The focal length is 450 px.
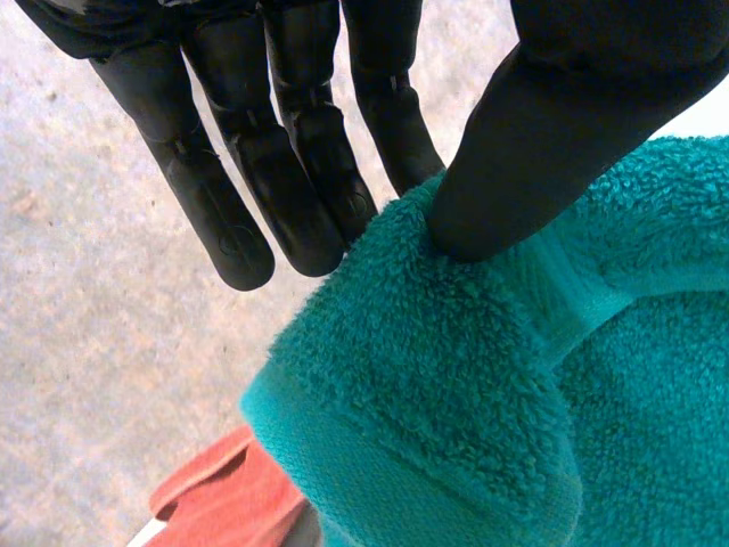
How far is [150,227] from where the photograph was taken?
60.9 centimetres

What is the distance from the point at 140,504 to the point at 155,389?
0.160 meters

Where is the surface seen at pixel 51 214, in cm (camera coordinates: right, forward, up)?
(-39.7, 56.1, 7.9)

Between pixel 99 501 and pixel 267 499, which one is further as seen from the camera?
pixel 99 501

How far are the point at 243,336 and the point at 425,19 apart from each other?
2.046ft

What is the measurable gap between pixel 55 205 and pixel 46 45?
0.656 ft

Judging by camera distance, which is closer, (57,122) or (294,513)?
(294,513)

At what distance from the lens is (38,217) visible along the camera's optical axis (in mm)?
555

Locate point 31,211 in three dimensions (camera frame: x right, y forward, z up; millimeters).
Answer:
(-416, 552, 82)

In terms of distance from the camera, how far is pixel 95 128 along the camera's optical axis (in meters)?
0.578

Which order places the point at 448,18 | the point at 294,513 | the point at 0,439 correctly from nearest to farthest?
the point at 294,513 < the point at 0,439 < the point at 448,18

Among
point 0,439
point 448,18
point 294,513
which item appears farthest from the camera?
point 448,18

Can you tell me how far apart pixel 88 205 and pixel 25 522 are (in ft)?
1.336

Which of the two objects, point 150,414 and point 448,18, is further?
point 448,18

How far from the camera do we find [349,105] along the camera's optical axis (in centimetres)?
72.5

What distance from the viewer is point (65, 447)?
0.573 metres

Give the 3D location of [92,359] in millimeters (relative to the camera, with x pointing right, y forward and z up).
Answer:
(-359, 584, -108)

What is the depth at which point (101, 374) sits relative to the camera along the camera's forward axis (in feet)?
1.931

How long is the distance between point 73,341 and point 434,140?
0.637 meters

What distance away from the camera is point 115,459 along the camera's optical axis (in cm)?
59.8

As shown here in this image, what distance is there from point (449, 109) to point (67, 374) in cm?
72.5

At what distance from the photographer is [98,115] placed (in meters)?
0.579

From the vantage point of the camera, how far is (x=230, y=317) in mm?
656
